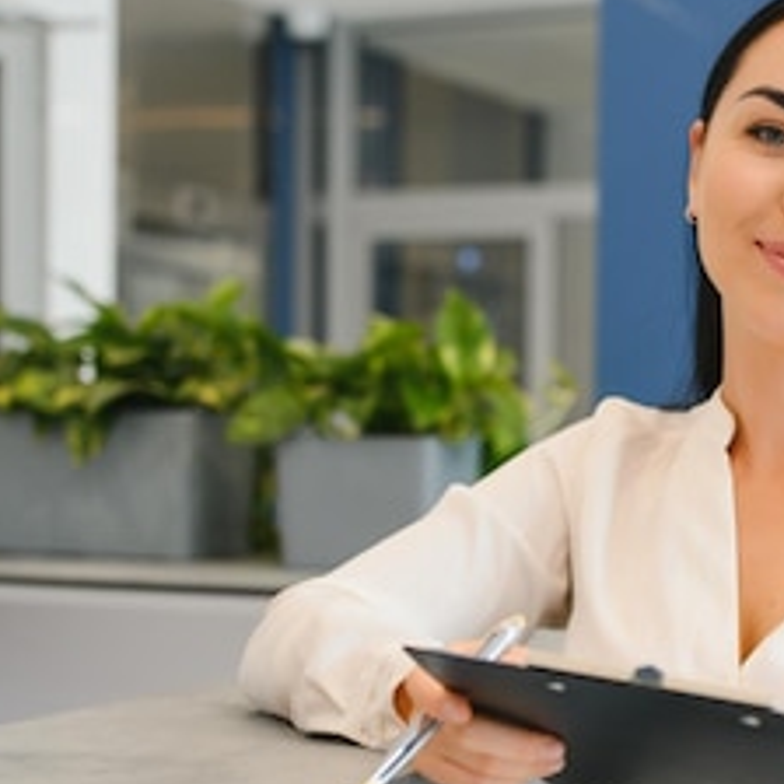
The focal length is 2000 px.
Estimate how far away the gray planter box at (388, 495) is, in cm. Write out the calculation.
Opposite edges: (275, 471), (478, 477)
Actual size ~ 28.0 cm
Apparent size = sqrt((478 - 275)**2 + (477 - 471)**2) = 203 px
Distance from the camera = focal length * actual size / apparent size = 2000 * 28.0 / 203 = 275.9 cm
